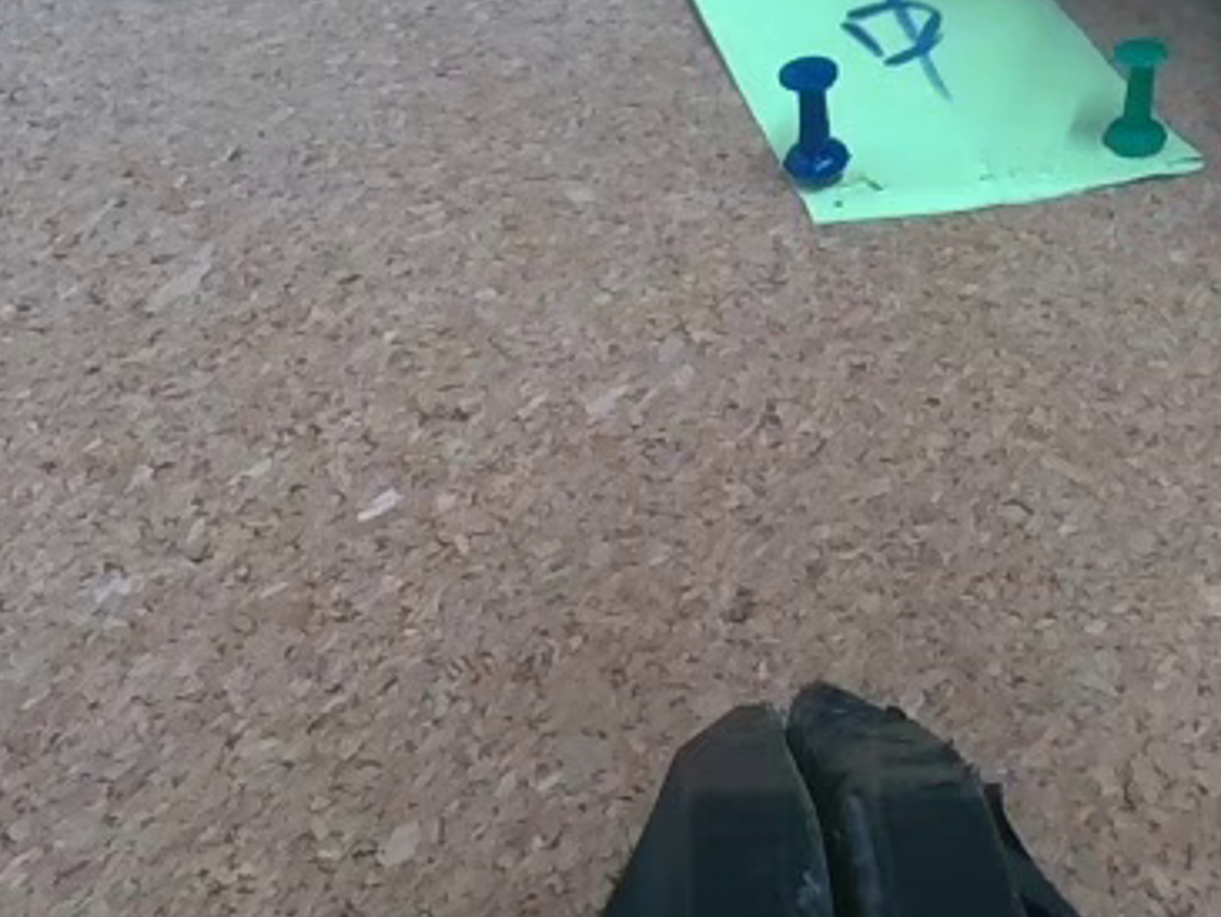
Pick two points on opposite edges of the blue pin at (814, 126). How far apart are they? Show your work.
Actual size: about 1.5 cm
Edges: (812, 58), (817, 189)
Size in pixels = sqrt((817 - 812)^2 + (189 - 58)^2) = 131 px
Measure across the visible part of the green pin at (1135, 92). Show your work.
Actual size: about 1.4 cm
Edges: (1135, 38), (1135, 158)
Size in pixels = 158 - 38 = 120 px
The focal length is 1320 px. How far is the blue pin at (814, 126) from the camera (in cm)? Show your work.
Distance from the camera = focal length * actual size / size in pixels = 1320 * 1.5 / 131 = 15.1 cm
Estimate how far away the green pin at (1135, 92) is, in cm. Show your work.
Distance from the camera = focal length * actual size / size in pixels = 1320 * 1.4 / 120 = 15.4 cm
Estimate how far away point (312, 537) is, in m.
0.120
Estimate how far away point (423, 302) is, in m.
0.141
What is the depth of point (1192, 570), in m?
0.121
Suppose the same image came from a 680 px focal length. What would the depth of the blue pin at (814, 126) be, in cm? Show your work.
Distance from the camera = focal length * actual size / size in pixels = 680 * 1.5 / 131 = 7.8 cm
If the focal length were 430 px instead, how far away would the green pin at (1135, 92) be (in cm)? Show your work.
Distance from the camera = focal length * actual size / size in pixels = 430 * 1.4 / 120 = 5.0 cm
